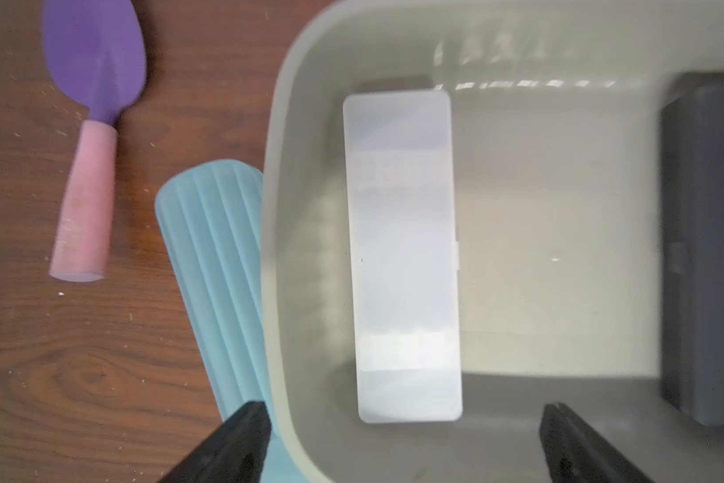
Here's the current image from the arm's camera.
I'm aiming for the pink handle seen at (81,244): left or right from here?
Left.
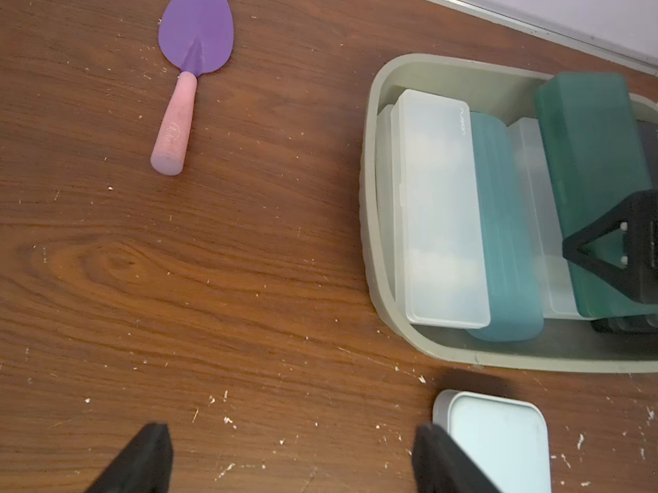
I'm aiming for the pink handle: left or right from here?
Left.
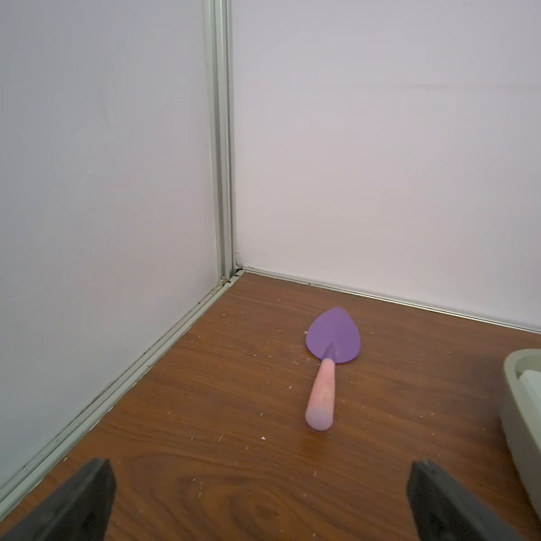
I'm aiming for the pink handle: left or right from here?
Right.
